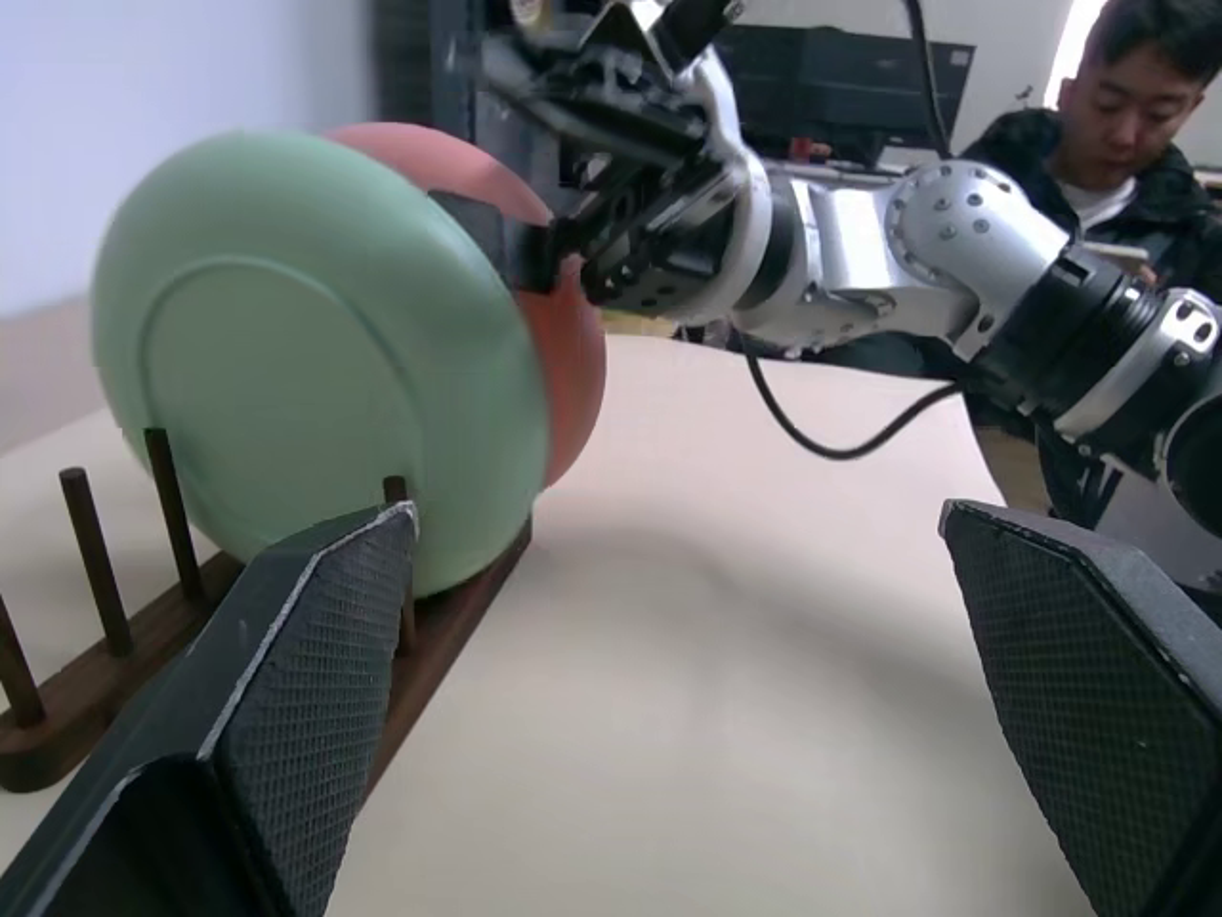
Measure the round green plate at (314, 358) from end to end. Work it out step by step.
Actual size ≈ 17.9 cm
Opposite edges: (159, 170), (484, 565)
Apparent size = sqrt((484 - 159)^2 + (565 - 170)^2) = 512 px
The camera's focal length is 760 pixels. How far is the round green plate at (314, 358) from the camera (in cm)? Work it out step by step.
Distance from the camera = focal length * actual size / apparent size = 760 * 17.9 / 512 = 26.6 cm
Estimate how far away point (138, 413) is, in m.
0.291
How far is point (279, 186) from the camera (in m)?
0.235
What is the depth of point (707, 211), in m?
0.256
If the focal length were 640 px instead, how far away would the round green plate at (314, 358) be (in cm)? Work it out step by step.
Distance from the camera = focal length * actual size / apparent size = 640 * 17.9 / 512 = 22.4 cm
